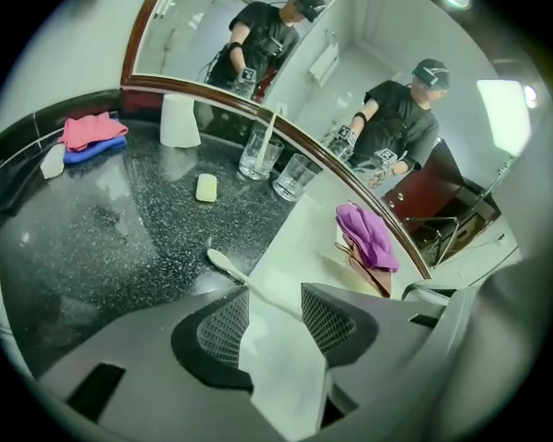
Along the camera's viewing axis, the point at column 351, row 225 is 24.9 centimeters out.
Of the point at column 238, row 316 and the point at column 183, row 277, nearest the camera position is the point at column 238, row 316.
The real-world distance between the plastic toothbrush seen at column 221, row 260 and the point at column 180, row 228 is approximately 7.1 centimeters.
Of the point at column 180, row 228 and the point at column 281, row 285, the one nearer the lens is the point at column 180, row 228.
